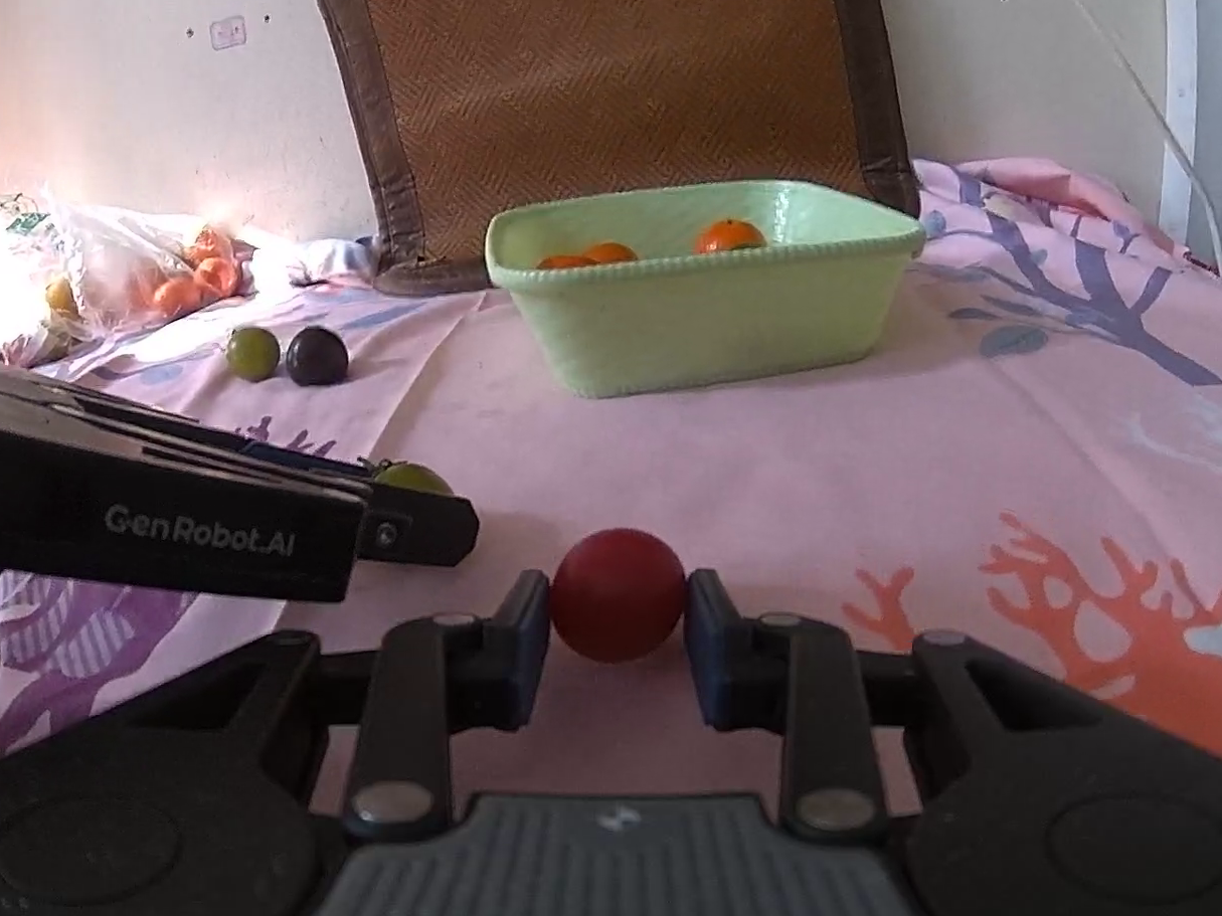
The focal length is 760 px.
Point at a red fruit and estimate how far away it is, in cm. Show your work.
Position in the image: (619, 593)
Opposite edges: (618, 528), (618, 664)
Size in pixels = 664 - 528 = 136 px
Real size ~ 2.4 cm
Depth = focal length * real size / size in pixels = 760 * 2.4 / 136 = 13.4 cm
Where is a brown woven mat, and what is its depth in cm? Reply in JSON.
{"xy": [612, 28], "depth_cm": 42.3}
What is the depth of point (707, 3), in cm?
41.1
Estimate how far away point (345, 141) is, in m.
0.481
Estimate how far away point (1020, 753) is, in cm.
5.9
